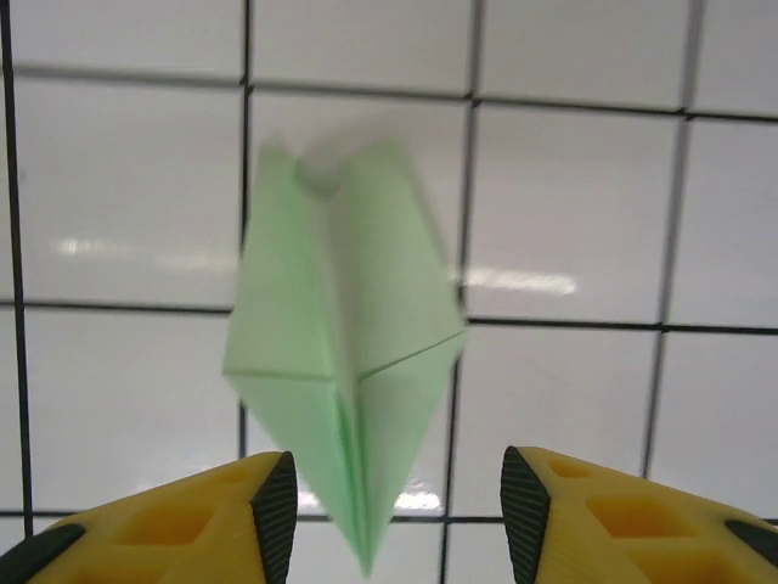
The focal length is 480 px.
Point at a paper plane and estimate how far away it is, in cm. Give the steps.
Pixel: (347, 353)
Edges: (317, 498), (380, 141)
Apparent size = √((380 − 317)² + (498 − 141)²) = 363 px
Actual size ≈ 17.1 cm
Distance from the camera = focal length × actual size / apparent size = 480 × 17.1 / 363 = 22.6 cm
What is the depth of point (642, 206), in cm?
22.4
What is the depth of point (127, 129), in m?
0.207
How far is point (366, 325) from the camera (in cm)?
22.3
